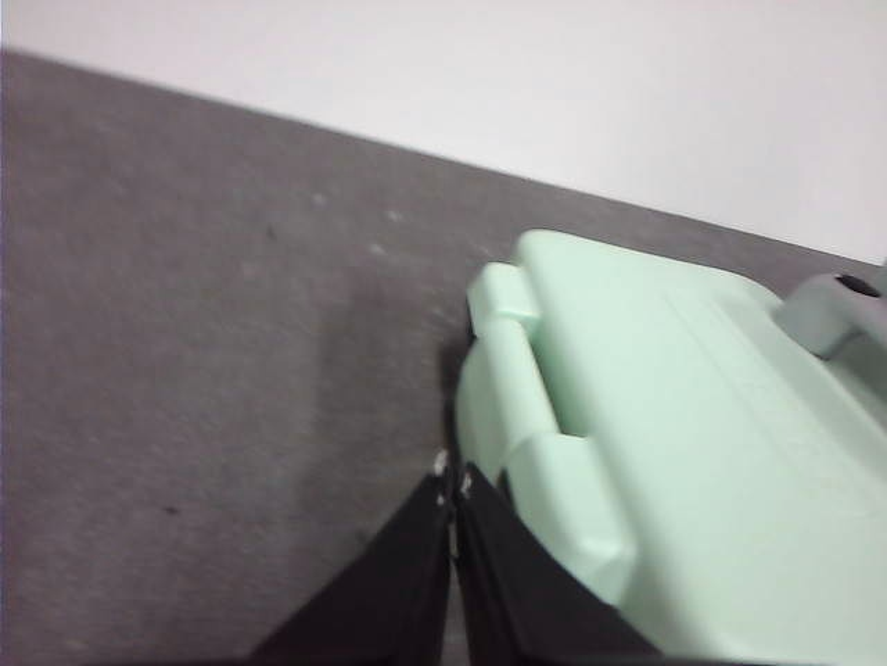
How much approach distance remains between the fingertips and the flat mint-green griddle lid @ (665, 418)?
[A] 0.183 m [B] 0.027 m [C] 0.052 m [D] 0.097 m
[D] 0.097 m
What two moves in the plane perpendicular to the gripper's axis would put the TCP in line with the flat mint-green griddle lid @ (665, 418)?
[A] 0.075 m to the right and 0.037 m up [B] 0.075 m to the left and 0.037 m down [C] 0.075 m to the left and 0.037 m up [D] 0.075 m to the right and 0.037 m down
[D] 0.075 m to the right and 0.037 m down
